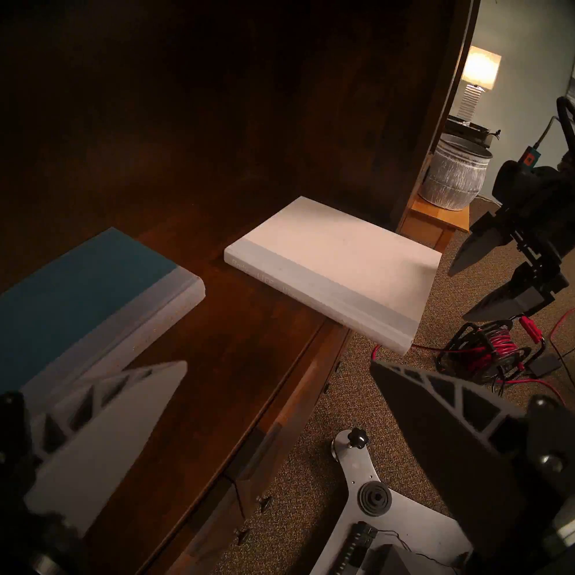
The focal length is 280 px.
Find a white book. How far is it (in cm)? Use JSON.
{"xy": [354, 270], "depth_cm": 34.3}
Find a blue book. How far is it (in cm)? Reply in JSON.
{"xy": [93, 308], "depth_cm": 25.3}
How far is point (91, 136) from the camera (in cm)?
26.7
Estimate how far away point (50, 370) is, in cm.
20.5
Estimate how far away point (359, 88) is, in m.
0.37
